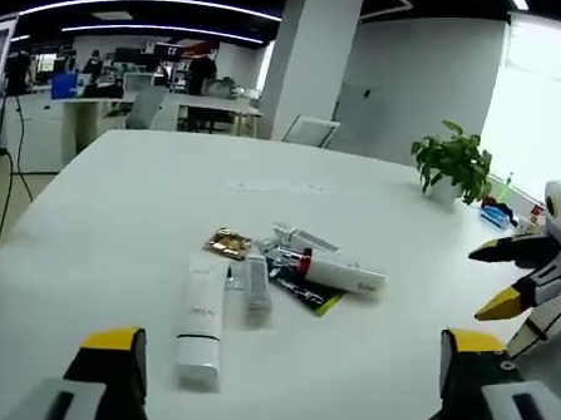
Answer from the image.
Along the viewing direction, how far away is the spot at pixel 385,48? About 2.957 m.
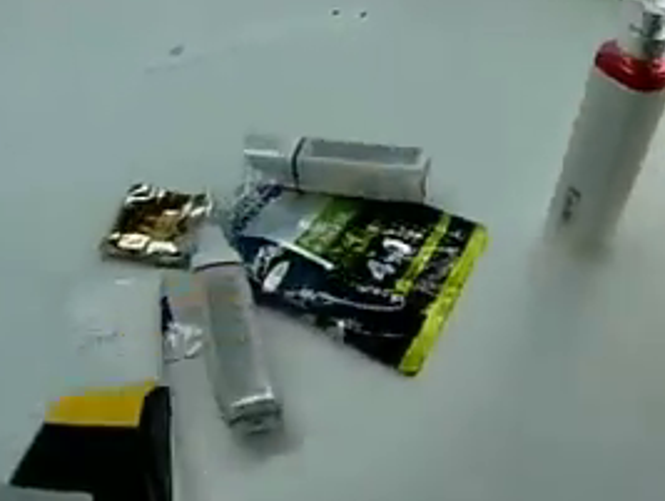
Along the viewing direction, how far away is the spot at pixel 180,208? About 0.336 m.
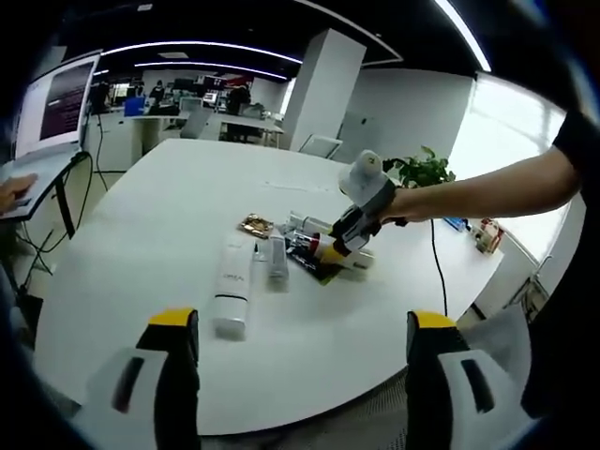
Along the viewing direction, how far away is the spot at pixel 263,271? About 0.309 m.
